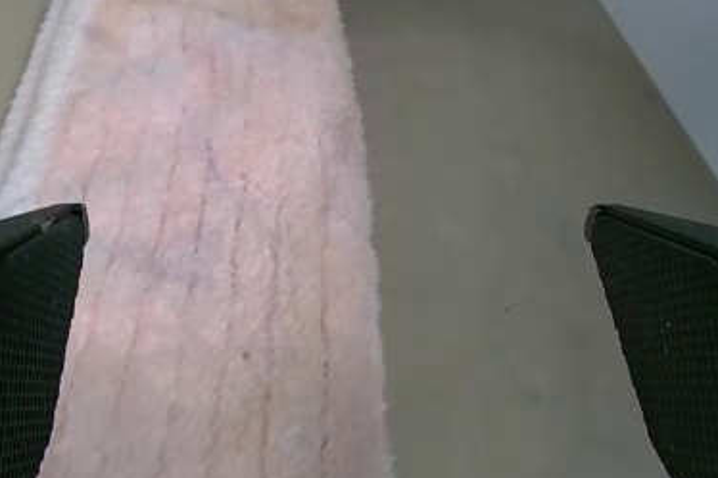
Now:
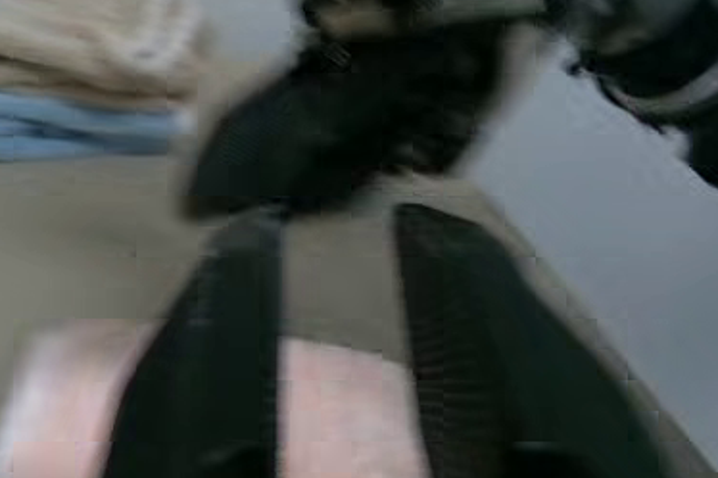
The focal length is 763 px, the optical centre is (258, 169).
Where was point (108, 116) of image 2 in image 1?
out of view
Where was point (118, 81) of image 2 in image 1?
out of view
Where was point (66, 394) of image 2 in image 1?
[80, 9]
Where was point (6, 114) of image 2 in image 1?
out of view
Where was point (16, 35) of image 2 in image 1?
out of view
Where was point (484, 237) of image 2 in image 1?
on the gripper
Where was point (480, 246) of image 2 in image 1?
on the gripper
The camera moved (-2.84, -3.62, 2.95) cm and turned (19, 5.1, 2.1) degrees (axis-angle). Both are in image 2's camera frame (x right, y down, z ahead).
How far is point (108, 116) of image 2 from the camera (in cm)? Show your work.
Same point in image 1: out of view, so can't triangulate
Depth by eye ≈ 42.5 cm
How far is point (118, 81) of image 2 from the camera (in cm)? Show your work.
Same point in image 1: out of view, so can't triangulate
Depth by eye ≈ 40.6 cm
